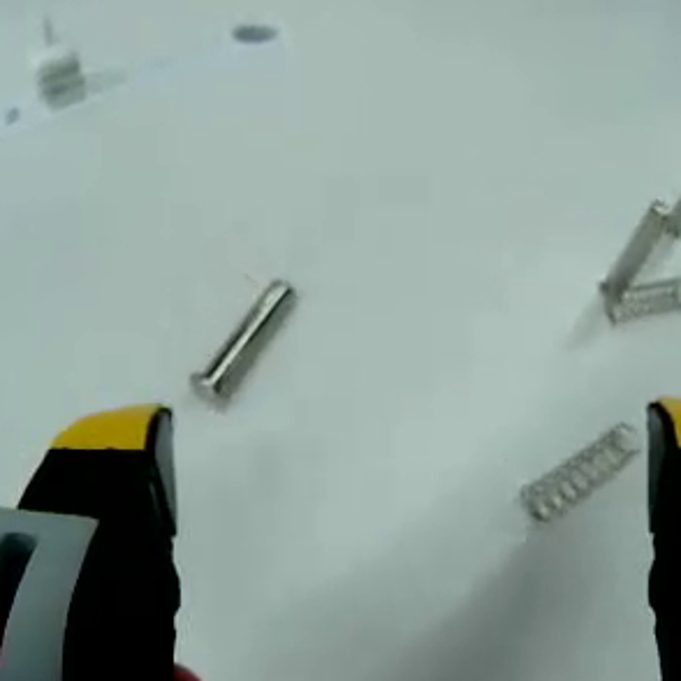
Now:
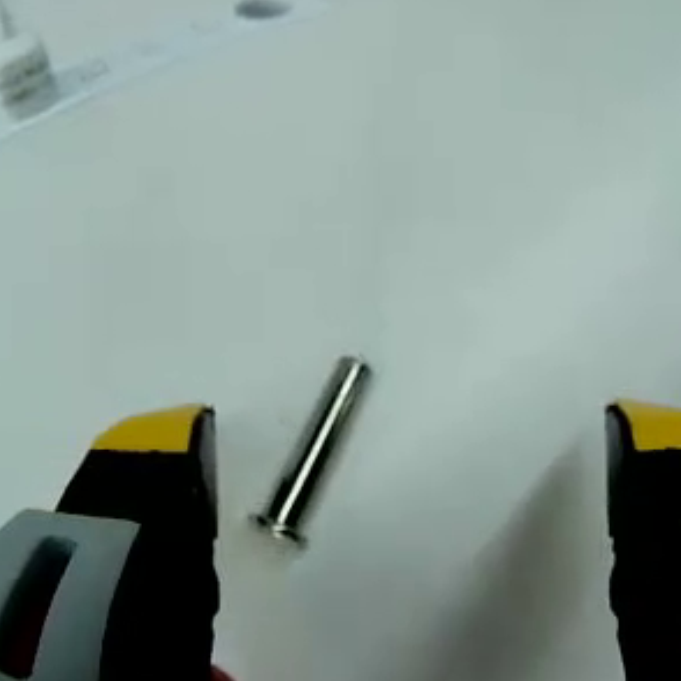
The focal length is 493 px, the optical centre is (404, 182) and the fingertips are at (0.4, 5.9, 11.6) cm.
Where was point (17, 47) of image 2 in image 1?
[56, 52]
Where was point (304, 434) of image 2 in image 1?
[238, 326]
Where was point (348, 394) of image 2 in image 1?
[276, 306]
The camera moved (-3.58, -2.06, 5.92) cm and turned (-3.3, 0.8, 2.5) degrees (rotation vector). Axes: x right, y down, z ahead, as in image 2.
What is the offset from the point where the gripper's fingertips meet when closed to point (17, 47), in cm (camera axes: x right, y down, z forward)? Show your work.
Same point in image 1: (56, 52)
Lens distortion: too large to triangulate
Depth ≈ 19.0 cm
Right of the camera ≈ -20.1 cm
Down from the camera ≈ -7.0 cm
From the fingertips = (right, down, depth) - fingertips = (-20.1, -7.0, 19.0) - (0.4, 5.9, 11.6) = (-20.5, -12.9, 7.4) cm
Between the fingers? no
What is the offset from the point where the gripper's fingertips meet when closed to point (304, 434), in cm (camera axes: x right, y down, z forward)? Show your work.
Same point in image 1: (238, 326)
Lens distortion: too large to triangulate
Depth ≈ 12.2 cm
Right of the camera ≈ -2.8 cm
Down from the camera ≈ 7.0 cm
From the fingertips = (right, down, depth) - fingertips = (-2.8, 7.0, 12.2) - (0.4, 5.9, 11.6) = (-3.2, 1.1, 0.6) cm
Between the fingers? maybe
